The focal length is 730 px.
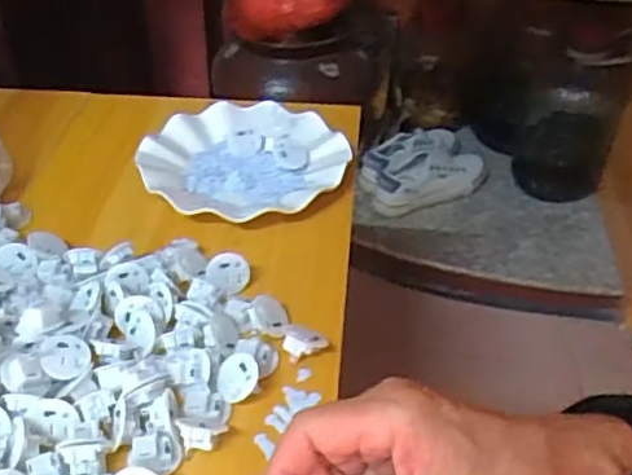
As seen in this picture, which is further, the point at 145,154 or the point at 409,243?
the point at 409,243

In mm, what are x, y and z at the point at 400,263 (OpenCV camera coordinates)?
(146, 46, 1279)

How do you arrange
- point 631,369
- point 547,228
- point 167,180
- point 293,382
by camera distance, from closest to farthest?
1. point 293,382
2. point 167,180
3. point 631,369
4. point 547,228

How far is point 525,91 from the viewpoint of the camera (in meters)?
1.467

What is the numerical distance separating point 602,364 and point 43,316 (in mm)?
1004

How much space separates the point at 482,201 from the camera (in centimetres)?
141.1

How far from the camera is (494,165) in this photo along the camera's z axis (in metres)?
1.443

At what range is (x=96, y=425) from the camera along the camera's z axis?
42.9cm

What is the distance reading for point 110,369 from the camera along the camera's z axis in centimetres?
46.1

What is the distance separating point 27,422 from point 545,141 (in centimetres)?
120.9

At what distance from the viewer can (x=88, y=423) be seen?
42.7cm

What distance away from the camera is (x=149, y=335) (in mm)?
489

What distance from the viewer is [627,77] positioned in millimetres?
1229

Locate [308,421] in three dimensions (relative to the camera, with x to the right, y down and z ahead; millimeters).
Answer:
(-3, 80, 312)

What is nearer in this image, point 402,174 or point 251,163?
point 251,163

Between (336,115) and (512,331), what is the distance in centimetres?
66.0

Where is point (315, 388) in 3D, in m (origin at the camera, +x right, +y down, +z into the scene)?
(-0.001, 0.101, 0.480)

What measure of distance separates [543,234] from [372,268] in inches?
12.73

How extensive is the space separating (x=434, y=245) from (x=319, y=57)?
0.389 meters

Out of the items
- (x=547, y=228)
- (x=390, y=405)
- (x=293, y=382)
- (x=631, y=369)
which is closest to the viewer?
(x=390, y=405)

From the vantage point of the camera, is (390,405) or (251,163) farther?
(251,163)

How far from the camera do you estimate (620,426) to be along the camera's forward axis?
1.057 feet

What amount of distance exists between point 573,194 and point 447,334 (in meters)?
0.370
